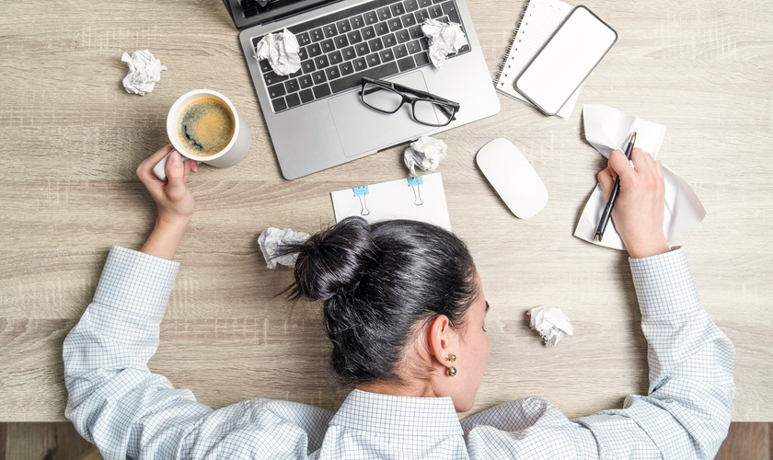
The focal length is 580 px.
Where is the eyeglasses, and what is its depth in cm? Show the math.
Position in the image: (401, 96)
Opposite edges: (362, 89), (455, 115)
Apparent span = √((455 - 362)² + (115 - 89)²) = 97 px
Physical span ≈ 12.5 cm
Depth = focal length · physical span / apparent span = 580 · 12.5 / 97 = 74.7 cm
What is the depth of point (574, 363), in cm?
74.2
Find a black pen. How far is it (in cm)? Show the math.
Position in the image: (613, 196)
Opposite edges: (596, 240), (635, 132)
Apparent span = √((635 - 596)² + (240 - 132)²) = 115 px
Physical span ≈ 14.4 cm
Depth = focal length · physical span / apparent span = 580 · 14.4 / 115 = 72.6 cm
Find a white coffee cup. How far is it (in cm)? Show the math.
Position in the image: (213, 159)
Opposite edges: (167, 134), (251, 137)
Apparent span = √((251 - 167)² + (137 - 134)²) = 84 px
Physical span ≈ 10.1 cm
Depth = focal length · physical span / apparent span = 580 · 10.1 / 84 = 69.7 cm
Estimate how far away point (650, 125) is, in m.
0.75
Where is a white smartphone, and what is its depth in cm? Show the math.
Position in the image: (566, 60)
Opposite edges: (531, 101), (599, 18)
Apparent span = √((599 - 531)² + (101 - 18)²) = 107 px
Physical span ≈ 13.9 cm
Depth = focal length · physical span / apparent span = 580 · 13.9 / 107 = 75.3 cm
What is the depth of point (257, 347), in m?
0.75
